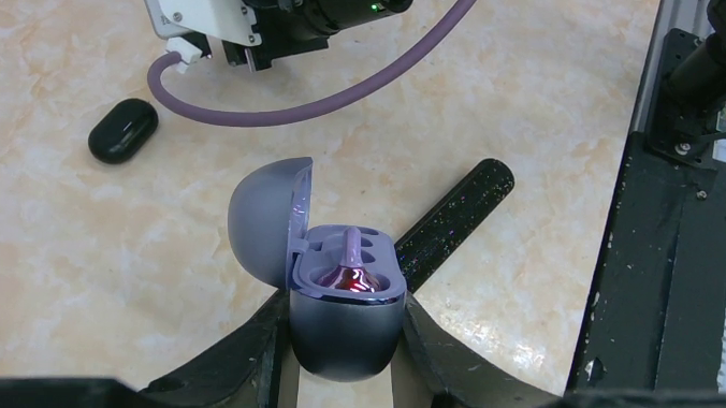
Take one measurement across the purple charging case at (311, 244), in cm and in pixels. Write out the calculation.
Real span: about 5.5 cm
Opposite edges: (264, 166), (385, 366)
Span in the image = sqrt((385 - 264)^2 + (366 - 166)^2) = 234 px
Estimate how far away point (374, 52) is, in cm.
49.2
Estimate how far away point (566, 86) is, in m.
0.509
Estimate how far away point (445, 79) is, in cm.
48.9
